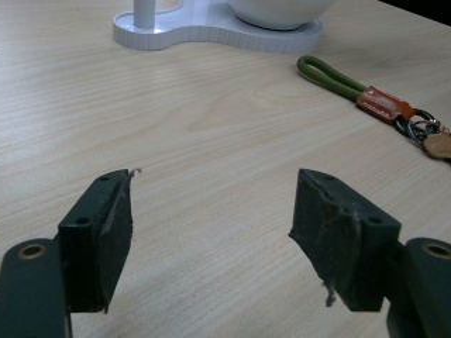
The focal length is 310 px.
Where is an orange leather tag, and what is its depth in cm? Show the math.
Position in the image: (378, 103)
Edges: (379, 119), (390, 96)
Apparent size = sqrt((390 - 379)**2 + (119 - 96)**2) = 25 px
Actual size ~ 2.1 cm
Distance = focal length * actual size / apparent size = 310 * 2.1 / 25 = 26.0 cm
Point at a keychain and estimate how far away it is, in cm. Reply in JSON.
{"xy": [426, 130], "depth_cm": 22.4}
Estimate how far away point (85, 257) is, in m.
0.066
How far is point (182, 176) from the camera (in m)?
0.171
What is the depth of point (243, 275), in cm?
13.3
